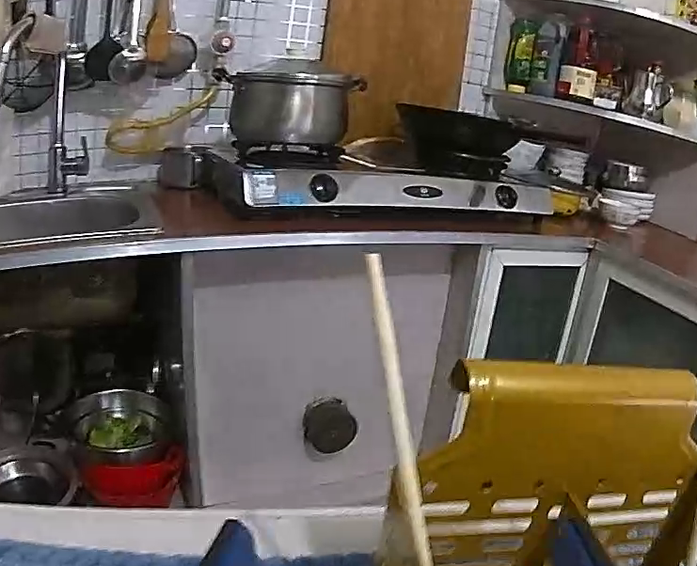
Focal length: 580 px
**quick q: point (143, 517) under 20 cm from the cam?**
No.

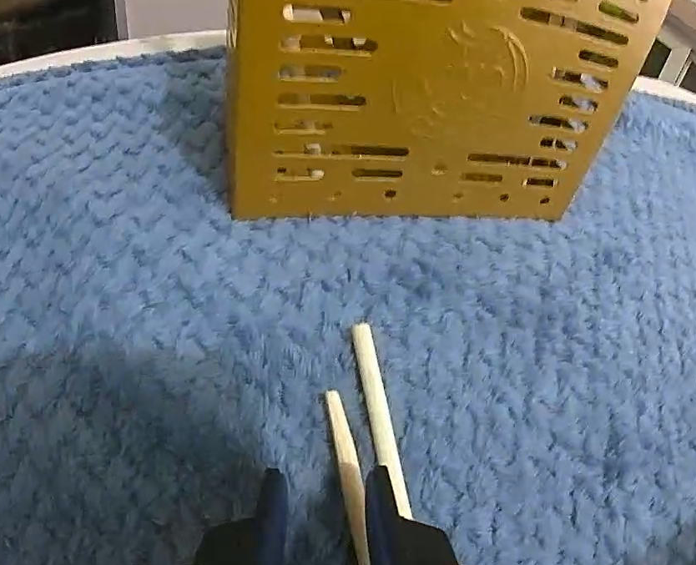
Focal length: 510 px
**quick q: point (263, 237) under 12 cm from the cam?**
No.

